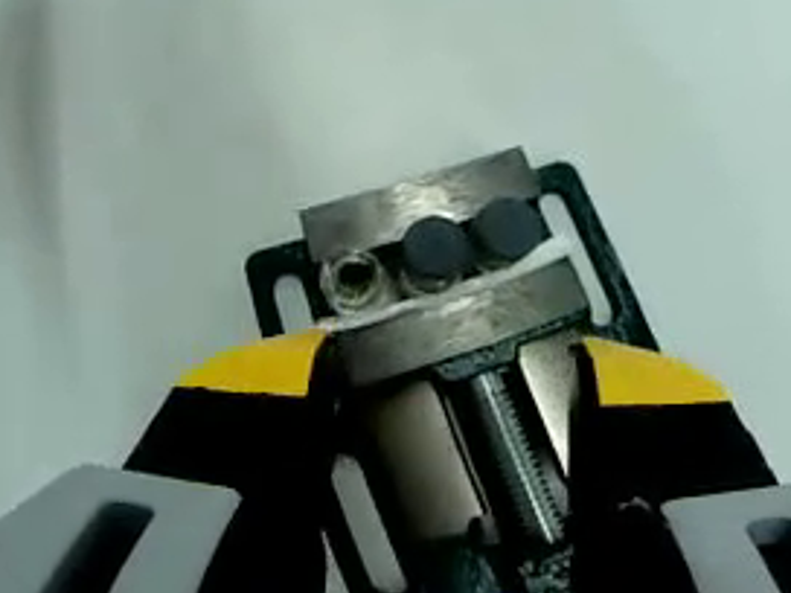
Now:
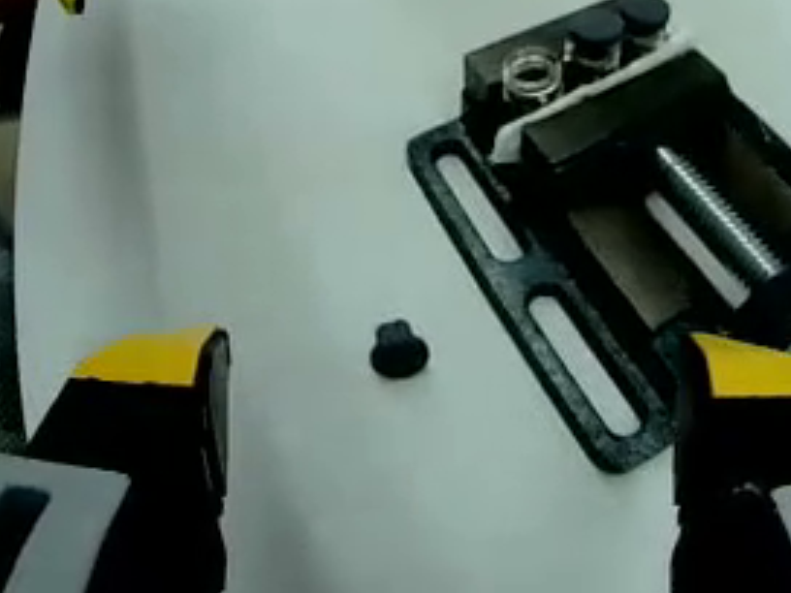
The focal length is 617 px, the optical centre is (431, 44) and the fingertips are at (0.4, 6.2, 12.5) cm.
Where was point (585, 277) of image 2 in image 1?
[380, 467]
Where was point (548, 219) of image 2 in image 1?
[351, 409]
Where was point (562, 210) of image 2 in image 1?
[363, 411]
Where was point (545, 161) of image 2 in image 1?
[346, 377]
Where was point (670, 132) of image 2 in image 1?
[498, 364]
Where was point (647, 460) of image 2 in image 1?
out of view
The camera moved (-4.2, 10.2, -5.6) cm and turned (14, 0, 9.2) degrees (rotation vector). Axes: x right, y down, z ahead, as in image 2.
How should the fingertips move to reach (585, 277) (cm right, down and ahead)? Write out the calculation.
Match in image 1: (380, 467)
Lens distortion: too large to triangulate
Depth by eye ≈ 18.5 cm
Right of the camera ≈ 5.0 cm
Down from the camera ≈ 7.5 cm
From the fingertips = (right, down, depth) - fingertips = (5.0, 7.5, 18.5) - (0.4, 6.2, 12.5) = (4.6, 1.3, 6.0) cm
Would closing now pinch that exact spot? no
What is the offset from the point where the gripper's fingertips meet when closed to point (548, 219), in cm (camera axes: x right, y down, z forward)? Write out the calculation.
Match in image 1: (351, 409)
Lens distortion: too large to triangulate
Depth by eye ≈ 19.9 cm
Right of the camera ≈ 3.9 cm
Down from the camera ≈ 5.9 cm
From the fingertips = (right, down, depth) - fingertips = (3.9, 5.9, 19.9) - (0.4, 6.2, 12.5) = (3.5, -0.3, 7.4) cm
Would closing now pinch that exact spot? no
